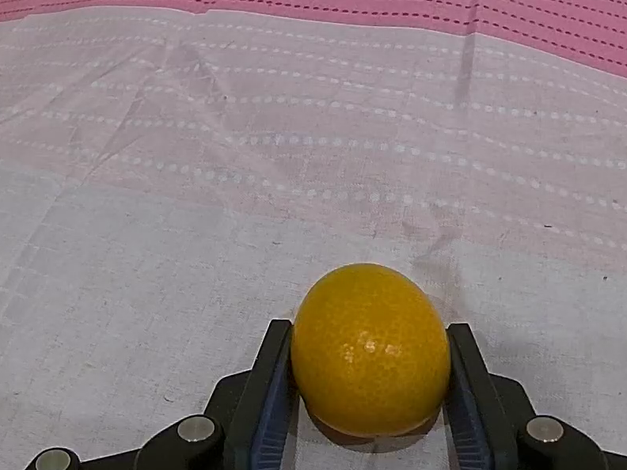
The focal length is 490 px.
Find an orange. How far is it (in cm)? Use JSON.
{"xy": [370, 350], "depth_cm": 9.5}
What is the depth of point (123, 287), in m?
0.14
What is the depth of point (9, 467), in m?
0.10
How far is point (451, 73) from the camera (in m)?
0.21
